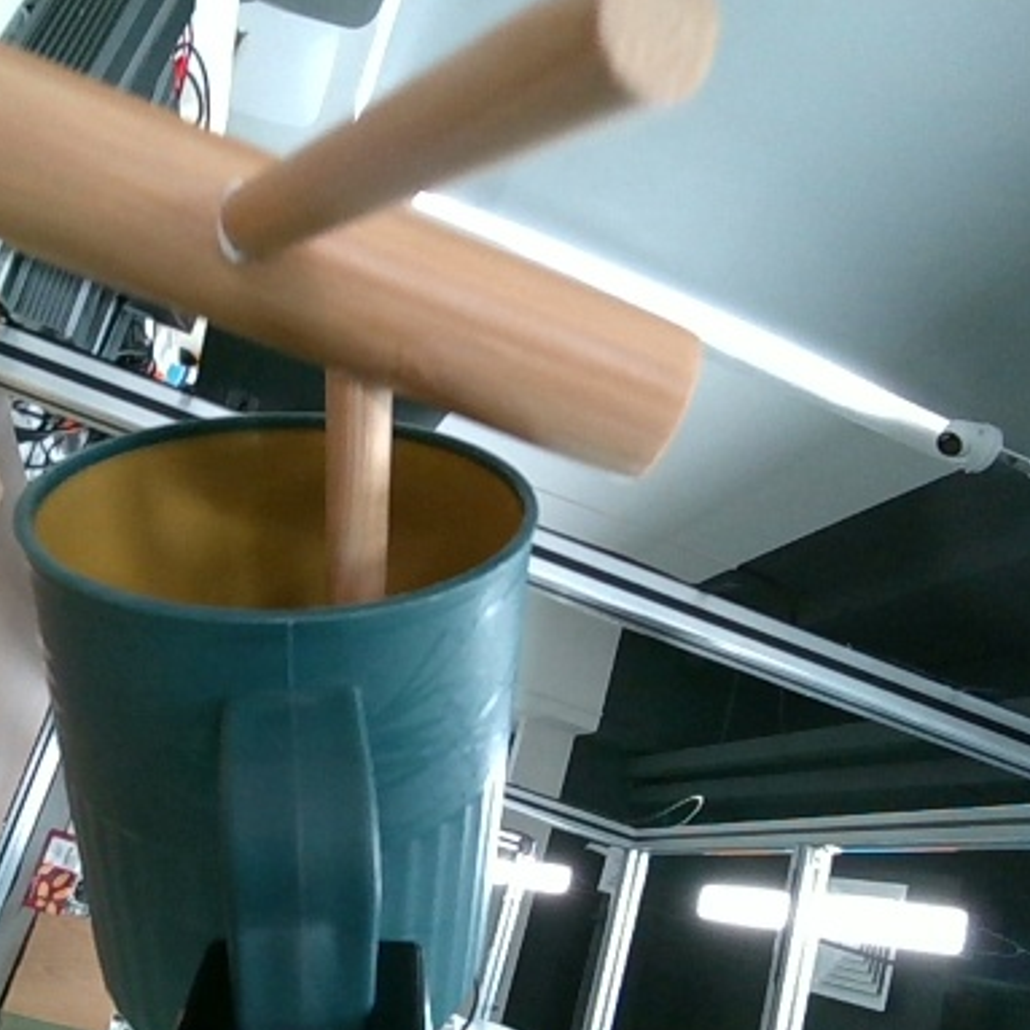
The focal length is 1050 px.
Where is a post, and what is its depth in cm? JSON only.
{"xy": [103, 208], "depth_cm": 13.0}
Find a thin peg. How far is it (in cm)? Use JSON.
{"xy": [361, 488], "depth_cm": 15.6}
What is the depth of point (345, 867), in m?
0.120
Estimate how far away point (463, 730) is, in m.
0.147
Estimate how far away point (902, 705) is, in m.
0.903
